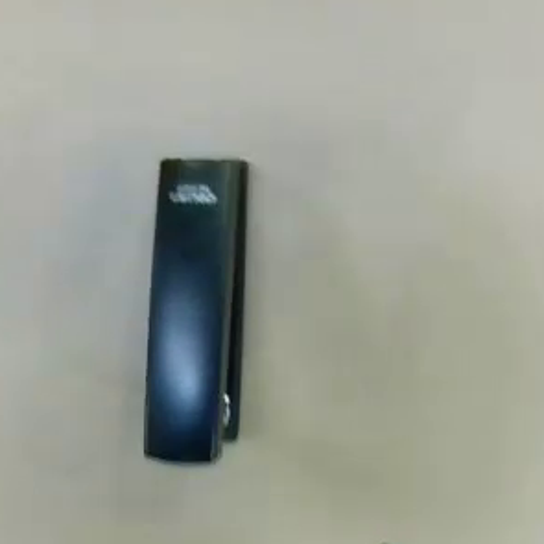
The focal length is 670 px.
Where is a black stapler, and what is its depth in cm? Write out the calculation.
Pixel: (200, 249)
Edge pixels: (189, 461), (204, 160)
Span in the image = sqrt((204 - 189)**2 + (461 - 160)**2) = 301 px
Physical span ~ 11.0 cm
Distance = focal length * physical span / span in the image = 670 * 11.0 / 301 = 24.5 cm
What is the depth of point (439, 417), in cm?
27.5
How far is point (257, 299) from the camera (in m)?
0.278
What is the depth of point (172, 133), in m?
0.267
